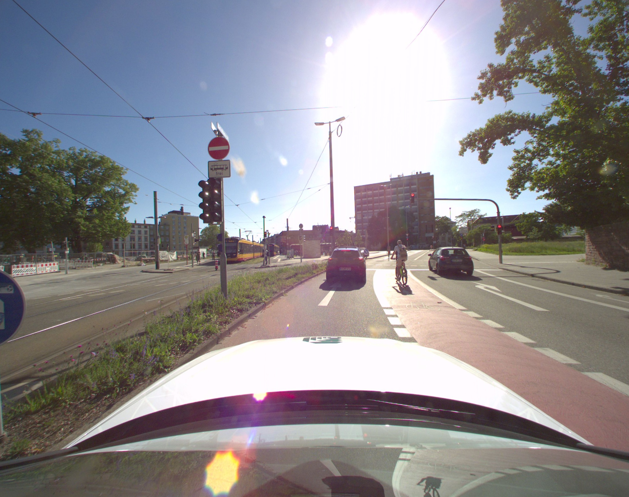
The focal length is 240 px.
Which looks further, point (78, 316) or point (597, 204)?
point (597, 204)

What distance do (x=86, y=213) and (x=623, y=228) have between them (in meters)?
59.6

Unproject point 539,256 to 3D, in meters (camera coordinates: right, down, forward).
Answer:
(22.22, 0.90, 23.72)

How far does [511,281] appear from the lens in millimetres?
10229

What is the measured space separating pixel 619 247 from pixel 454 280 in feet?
30.3

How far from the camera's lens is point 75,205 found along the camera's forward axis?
131ft

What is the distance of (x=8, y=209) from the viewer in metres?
32.3

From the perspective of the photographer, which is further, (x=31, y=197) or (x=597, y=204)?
(x=31, y=197)

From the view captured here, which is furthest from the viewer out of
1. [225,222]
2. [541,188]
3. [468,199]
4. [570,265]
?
[468,199]

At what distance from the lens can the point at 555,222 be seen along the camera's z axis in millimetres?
16515

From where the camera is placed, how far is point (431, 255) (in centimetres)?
1476

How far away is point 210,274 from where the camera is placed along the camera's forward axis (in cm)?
1674

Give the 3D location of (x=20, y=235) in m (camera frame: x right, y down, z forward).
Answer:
(-43.50, -1.70, 34.35)

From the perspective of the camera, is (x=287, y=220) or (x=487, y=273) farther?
(x=287, y=220)

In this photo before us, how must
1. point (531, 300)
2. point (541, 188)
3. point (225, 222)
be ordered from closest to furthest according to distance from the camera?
point (225, 222), point (531, 300), point (541, 188)

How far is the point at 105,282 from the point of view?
533 inches

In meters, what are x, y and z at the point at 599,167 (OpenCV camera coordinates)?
(14.26, -3.98, 11.96)

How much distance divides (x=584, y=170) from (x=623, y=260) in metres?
4.88

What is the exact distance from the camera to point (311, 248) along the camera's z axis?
125 ft

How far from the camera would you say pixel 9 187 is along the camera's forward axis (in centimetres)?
3181

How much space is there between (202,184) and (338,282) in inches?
265

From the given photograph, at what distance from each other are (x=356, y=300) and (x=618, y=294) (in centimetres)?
835

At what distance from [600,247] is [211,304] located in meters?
20.7
